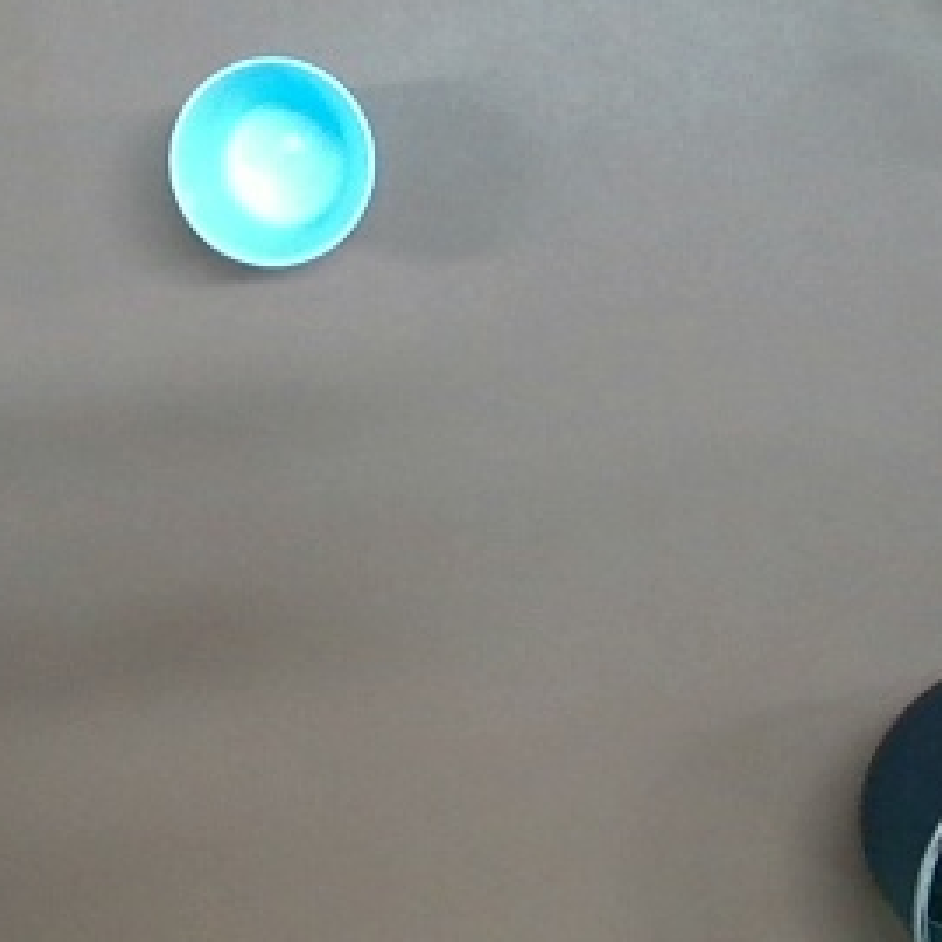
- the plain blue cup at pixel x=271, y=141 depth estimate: 57.0 cm
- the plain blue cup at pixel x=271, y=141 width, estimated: 8.2 cm
